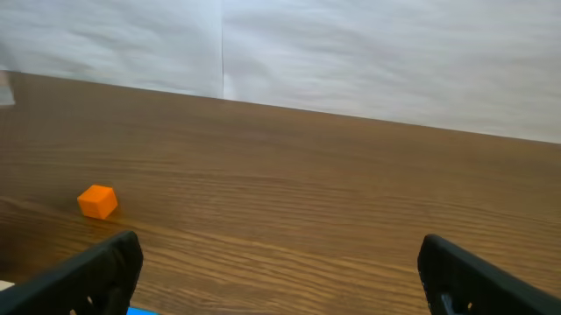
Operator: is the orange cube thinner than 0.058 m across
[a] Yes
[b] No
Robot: [a] Yes
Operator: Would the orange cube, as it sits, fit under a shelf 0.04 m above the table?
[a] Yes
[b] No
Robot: [a] Yes
